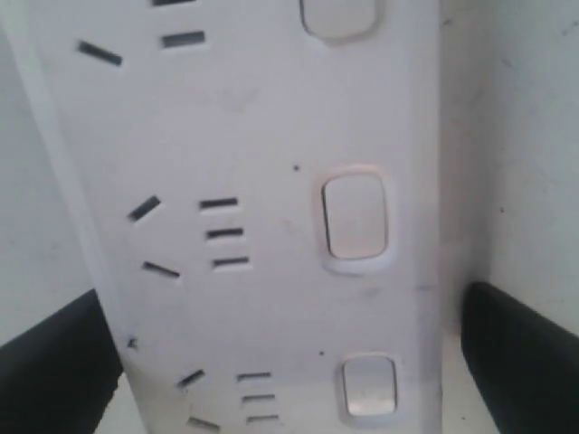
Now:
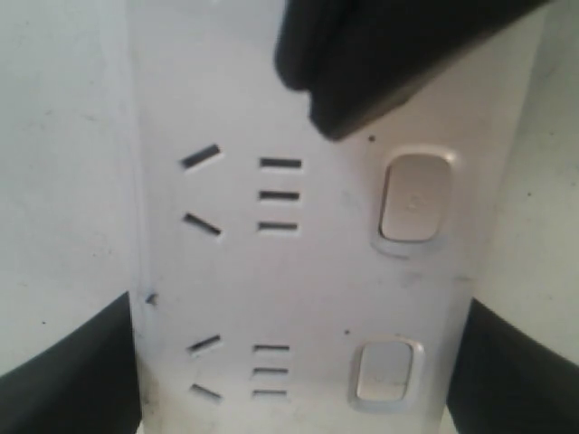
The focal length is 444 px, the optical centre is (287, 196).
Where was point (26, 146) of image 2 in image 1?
[48, 272]
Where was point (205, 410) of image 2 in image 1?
out of view
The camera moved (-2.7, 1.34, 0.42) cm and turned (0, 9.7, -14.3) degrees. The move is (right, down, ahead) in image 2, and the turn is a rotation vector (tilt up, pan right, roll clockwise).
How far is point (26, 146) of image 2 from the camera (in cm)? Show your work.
In image 1: (48, 272)
Lens distortion: small
Corrected for the turn = (48, 272) rotated by (0, -9.7, 14.3) degrees = (-73, 202)
Parallax in x = -73 − 26 = -99 px
Pixels from centre = -73 − 287 = -360 px
Depth = (focal length × move right − pixels from centre × move ahead) ÷ parallax = (444 × (-2.7) − (-360) × 0.42) ÷ (-99) = (-1198.8 − (-151.2)) ÷ (-99) = -1047.6 ÷ (-99) = 10.6 cm
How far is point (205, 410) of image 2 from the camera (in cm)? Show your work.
In image 1: out of view, so can't triangulate
Depth by eye ≈ 8.8 cm
